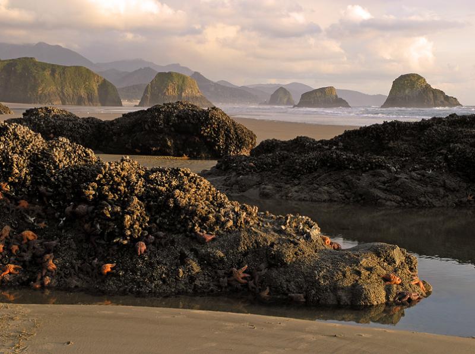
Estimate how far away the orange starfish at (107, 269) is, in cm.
505.7
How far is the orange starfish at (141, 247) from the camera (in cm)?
517.2
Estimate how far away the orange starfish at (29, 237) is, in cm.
536.7
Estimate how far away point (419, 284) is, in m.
5.141
